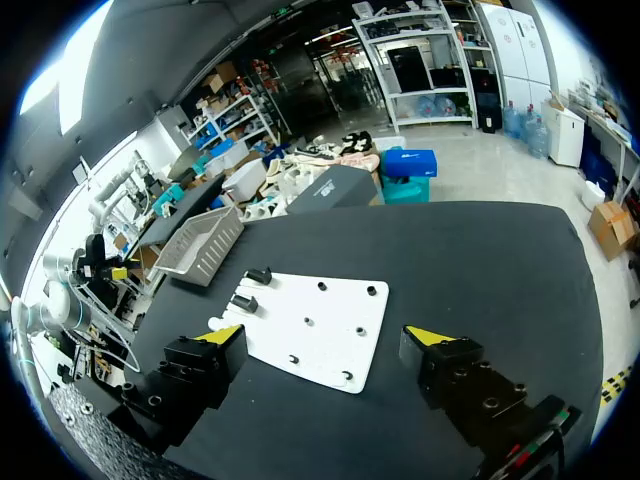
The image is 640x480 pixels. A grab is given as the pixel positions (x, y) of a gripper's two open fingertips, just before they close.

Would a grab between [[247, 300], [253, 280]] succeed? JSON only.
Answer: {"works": false, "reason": "finger_hits_object"}

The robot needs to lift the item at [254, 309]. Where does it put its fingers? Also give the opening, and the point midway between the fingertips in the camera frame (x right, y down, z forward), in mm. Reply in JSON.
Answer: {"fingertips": [[236, 320], [258, 292]], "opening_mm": 69, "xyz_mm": [-141, 101, 361]}

